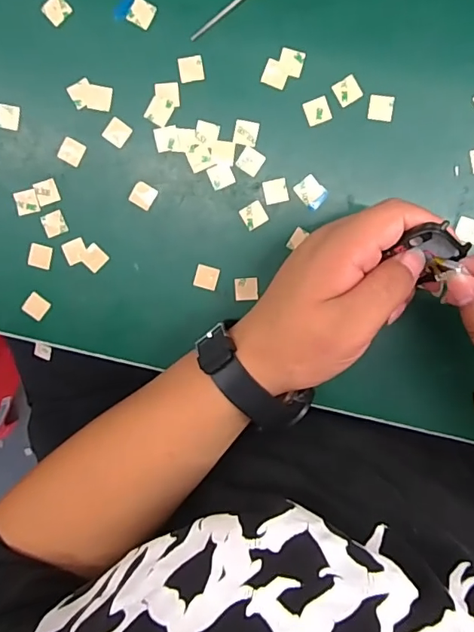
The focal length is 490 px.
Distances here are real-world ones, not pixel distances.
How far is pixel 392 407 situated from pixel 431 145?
0.181 meters

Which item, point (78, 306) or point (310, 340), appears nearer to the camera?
point (310, 340)

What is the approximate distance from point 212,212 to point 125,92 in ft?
0.319

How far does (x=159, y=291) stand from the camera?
0.342 meters

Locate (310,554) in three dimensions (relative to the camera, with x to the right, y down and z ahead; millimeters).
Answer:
(35, 114, 241)

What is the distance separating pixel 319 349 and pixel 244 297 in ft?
0.309

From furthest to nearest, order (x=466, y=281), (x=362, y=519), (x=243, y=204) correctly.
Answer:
(x=243, y=204), (x=362, y=519), (x=466, y=281)

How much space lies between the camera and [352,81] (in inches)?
12.16

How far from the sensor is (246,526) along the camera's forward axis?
253 millimetres

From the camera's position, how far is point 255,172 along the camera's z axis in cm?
32.4

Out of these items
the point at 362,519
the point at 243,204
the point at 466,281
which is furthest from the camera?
the point at 243,204

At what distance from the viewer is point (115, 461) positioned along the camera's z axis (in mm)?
316

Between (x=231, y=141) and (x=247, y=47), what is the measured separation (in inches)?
2.39

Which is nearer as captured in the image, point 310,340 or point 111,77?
point 310,340

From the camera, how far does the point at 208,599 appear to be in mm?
219

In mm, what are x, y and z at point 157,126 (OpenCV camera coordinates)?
(-53, -126, 321)

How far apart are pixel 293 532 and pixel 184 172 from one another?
0.227 metres

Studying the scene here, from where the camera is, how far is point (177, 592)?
22.3 cm

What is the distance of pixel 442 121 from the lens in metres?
0.309

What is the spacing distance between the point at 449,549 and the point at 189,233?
9.69 inches

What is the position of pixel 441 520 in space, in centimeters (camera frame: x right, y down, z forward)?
(12.1, 12.1, 29.5)

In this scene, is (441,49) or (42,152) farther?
(42,152)

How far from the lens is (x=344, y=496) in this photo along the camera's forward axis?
0.308 meters
